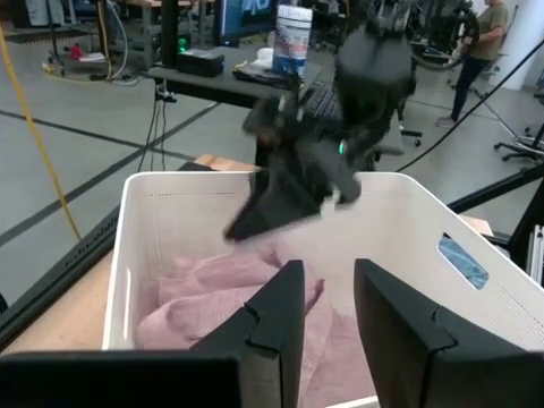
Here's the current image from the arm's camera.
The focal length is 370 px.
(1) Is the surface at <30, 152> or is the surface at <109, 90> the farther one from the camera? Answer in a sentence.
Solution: The surface at <109, 90> is more distant.
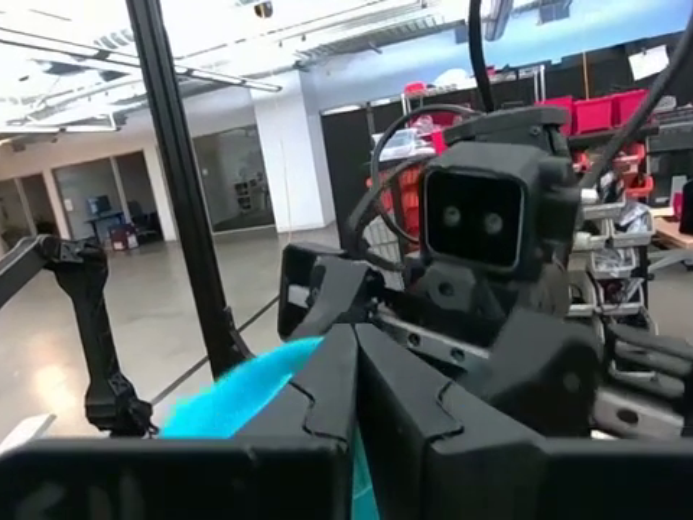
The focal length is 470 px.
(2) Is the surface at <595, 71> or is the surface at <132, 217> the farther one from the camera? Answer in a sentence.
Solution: The surface at <132, 217> is more distant.
